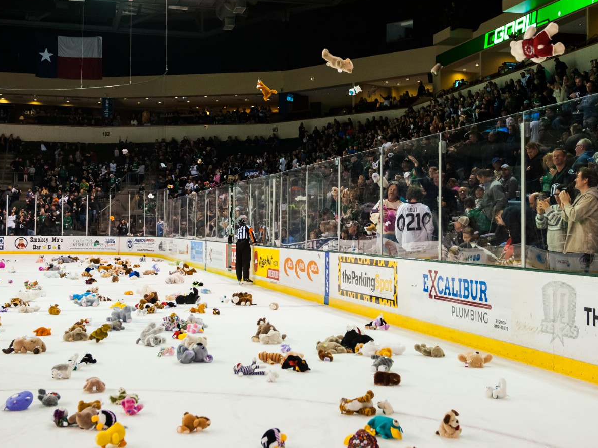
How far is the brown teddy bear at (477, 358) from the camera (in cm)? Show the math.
Edge pixels: (457, 357), (492, 357)
Physical span: about 35.3 cm
Span in the image = 492 - 457 = 35 px
Focal length: about 700 px
Distance from the camera = focal length * physical span / span in the image = 700 * 35.3 / 35 = 706.0 cm
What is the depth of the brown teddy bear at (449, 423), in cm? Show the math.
Edge pixels: (452, 409), (452, 438)
Physical span: about 19.0 cm
Span in the image = 438 - 409 = 29 px
Distance from the camera = focal length * physical span / span in the image = 700 * 19.0 / 29 = 458.6 cm
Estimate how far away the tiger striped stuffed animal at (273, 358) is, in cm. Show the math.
Edge pixels: (257, 356), (284, 359)
Physical span: about 26.7 cm
Span in the image = sqrt((284 - 257)^2 + (359 - 356)^2) = 27 px
Distance from the camera = focal length * physical span / span in the image = 700 * 26.7 / 27 = 692.2 cm
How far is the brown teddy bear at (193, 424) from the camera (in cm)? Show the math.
Edge pixels: (177, 426), (208, 426)
Physical span: about 20.3 cm
Span in the image = 208 - 177 = 31 px
Distance from the camera = focal length * physical span / span in the image = 700 * 20.3 / 31 = 458.4 cm
